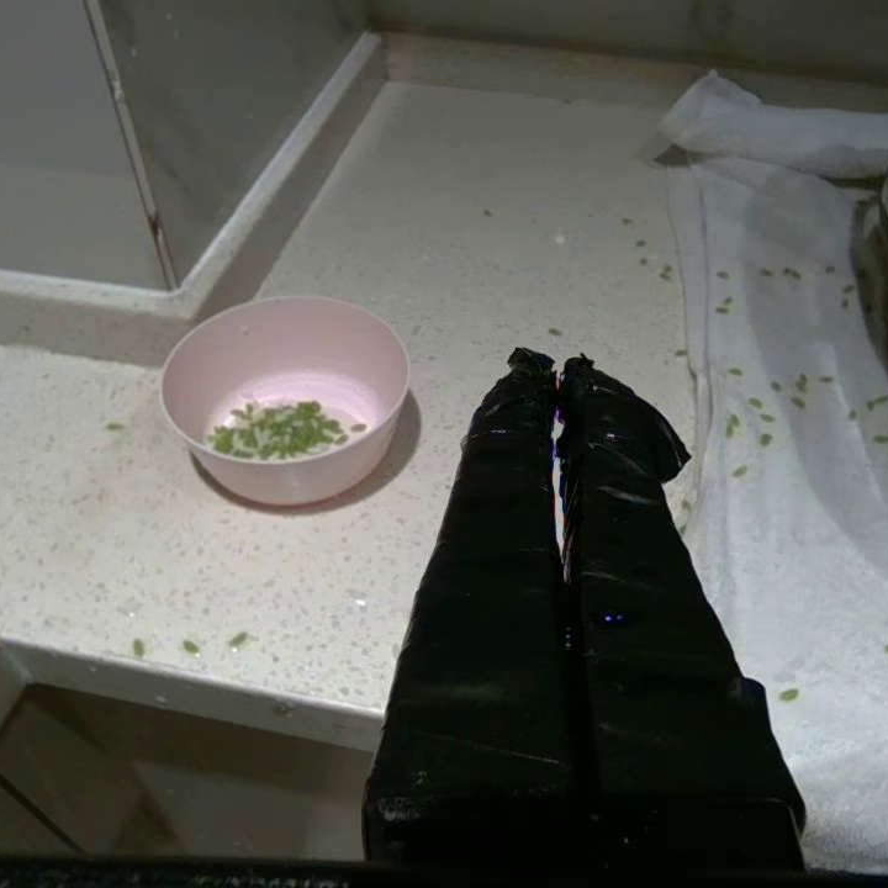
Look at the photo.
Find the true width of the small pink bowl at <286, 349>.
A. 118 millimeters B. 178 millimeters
A. 118 millimeters
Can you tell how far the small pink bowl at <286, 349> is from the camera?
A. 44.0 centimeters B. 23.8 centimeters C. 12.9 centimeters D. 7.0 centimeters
A. 44.0 centimeters
